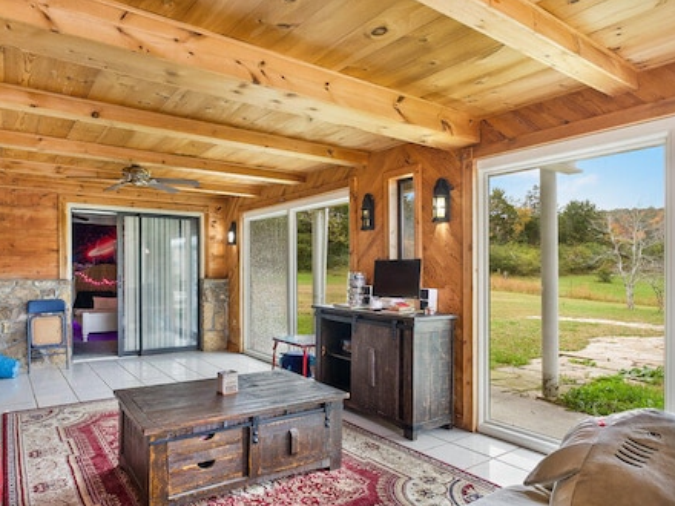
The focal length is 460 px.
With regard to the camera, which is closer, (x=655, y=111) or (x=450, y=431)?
(x=655, y=111)

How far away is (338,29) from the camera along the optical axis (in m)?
2.46

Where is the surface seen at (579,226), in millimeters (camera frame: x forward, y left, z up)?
(3579, -1755, 186)

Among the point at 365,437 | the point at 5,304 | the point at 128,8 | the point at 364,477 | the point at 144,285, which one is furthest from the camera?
the point at 144,285

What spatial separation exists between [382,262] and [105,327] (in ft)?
18.2

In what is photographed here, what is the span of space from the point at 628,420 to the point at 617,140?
241cm

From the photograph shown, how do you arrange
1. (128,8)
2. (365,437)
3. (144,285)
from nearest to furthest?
1. (128,8)
2. (365,437)
3. (144,285)

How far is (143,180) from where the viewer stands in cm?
477

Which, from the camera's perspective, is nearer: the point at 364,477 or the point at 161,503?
the point at 161,503

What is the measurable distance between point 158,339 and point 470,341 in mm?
5095

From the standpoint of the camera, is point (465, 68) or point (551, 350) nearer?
point (465, 68)

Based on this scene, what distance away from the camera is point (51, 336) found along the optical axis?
5864 mm

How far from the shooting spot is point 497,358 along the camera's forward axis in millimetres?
3998

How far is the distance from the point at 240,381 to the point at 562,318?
252 centimetres

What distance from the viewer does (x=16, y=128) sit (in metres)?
3.97

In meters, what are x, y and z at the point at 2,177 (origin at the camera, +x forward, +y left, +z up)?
(5.71, 4.37, 0.99)

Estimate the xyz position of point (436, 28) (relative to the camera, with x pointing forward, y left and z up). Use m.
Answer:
(2.47, -0.49, 1.14)

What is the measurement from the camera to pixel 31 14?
6.21 ft

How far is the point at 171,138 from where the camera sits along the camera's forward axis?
4339 millimetres

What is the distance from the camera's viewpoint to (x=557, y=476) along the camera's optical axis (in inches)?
45.1

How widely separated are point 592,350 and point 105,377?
5.15m

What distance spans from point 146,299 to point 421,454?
17.0 feet

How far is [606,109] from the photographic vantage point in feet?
10.6
